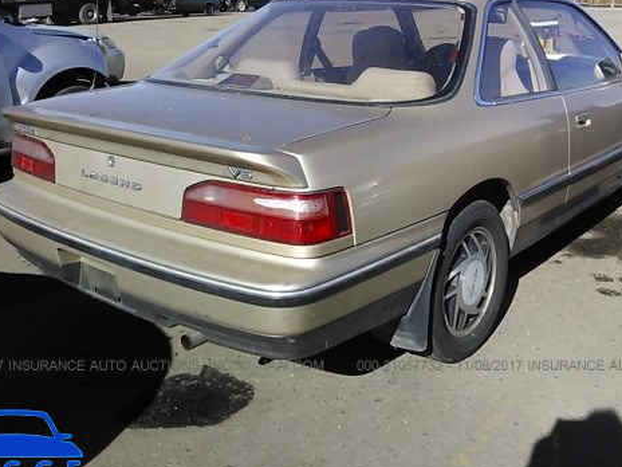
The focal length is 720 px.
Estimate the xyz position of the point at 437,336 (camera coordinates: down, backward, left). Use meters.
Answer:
(0.44, -3.10, -0.55)

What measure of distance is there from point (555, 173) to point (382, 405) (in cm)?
156

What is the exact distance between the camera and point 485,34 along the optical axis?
3327mm

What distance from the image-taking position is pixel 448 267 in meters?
3.02

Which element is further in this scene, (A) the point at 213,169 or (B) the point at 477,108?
(B) the point at 477,108

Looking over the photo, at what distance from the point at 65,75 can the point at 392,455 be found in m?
4.72

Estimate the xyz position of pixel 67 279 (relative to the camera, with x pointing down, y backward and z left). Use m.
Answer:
(0.19, -3.04, 1.00)

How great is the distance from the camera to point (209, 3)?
3007cm

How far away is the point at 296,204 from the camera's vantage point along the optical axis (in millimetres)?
2361

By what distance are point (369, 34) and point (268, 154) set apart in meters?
1.52

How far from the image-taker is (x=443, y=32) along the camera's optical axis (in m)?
3.40

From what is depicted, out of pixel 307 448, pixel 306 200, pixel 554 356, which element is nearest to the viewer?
pixel 306 200

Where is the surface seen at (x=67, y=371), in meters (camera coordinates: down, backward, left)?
(0.61, -3.32, 1.09)

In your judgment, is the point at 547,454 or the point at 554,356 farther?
the point at 554,356

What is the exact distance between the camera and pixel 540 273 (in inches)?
171

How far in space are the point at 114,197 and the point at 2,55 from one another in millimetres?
3514

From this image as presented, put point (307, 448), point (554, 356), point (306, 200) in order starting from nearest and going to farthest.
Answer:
point (306, 200) → point (307, 448) → point (554, 356)

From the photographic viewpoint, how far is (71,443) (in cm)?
283

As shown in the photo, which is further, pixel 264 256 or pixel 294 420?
pixel 294 420

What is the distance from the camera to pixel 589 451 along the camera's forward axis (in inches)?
107

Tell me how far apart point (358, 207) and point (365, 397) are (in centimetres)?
100

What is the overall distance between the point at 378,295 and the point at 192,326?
678mm

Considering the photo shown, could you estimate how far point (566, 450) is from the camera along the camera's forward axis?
272 cm
